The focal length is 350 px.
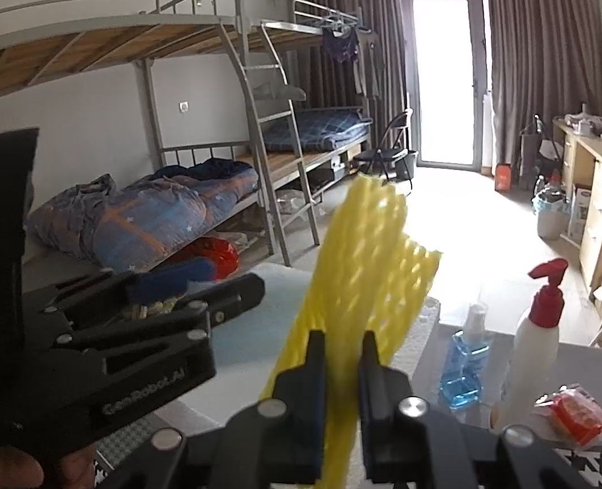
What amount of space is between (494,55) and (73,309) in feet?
12.329

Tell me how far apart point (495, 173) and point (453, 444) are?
3449mm

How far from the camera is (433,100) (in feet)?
10.918

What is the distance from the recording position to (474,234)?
2183mm

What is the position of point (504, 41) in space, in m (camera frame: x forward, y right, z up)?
(2.527, 1.915, 2.018)

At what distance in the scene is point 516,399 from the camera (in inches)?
9.17

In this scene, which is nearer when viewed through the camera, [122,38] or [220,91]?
[122,38]

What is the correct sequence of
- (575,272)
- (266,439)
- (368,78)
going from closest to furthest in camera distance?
1. (266,439)
2. (575,272)
3. (368,78)

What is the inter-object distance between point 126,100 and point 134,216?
55.78 inches

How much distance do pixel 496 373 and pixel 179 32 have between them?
202.0cm

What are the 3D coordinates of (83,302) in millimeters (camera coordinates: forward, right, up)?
(157, -117, -30)

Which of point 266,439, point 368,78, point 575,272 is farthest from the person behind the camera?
point 368,78

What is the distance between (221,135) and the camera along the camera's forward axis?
305.1 centimetres

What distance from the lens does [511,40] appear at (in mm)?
2479

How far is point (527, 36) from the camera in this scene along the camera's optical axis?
2.358 metres

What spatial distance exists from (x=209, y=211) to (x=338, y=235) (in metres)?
1.616

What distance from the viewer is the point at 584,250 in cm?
150.7

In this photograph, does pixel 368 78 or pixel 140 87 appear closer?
pixel 140 87

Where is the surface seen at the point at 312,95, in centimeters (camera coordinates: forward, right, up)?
(383.1, 9.8, 175.3)

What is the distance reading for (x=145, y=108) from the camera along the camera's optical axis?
7.513ft

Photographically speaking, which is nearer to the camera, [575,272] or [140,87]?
[575,272]

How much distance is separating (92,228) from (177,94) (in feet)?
5.191

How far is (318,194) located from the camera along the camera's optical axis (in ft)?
10.022
